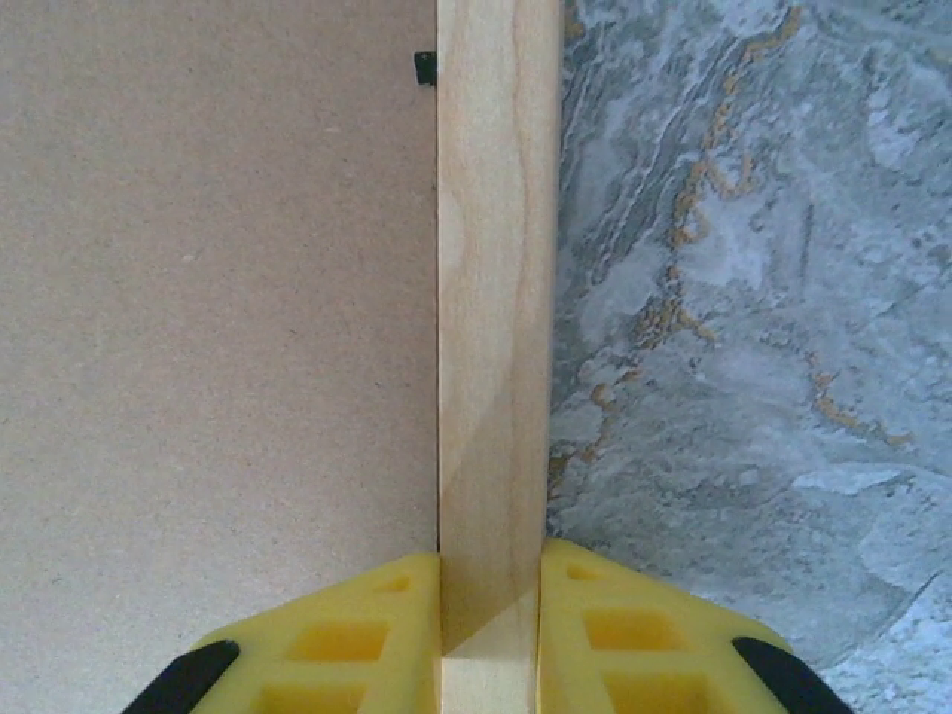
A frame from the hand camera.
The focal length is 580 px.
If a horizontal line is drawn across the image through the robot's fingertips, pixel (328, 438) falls above it.
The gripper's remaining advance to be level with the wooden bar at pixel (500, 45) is 18 millimetres.
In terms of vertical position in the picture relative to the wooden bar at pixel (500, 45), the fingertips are further down.
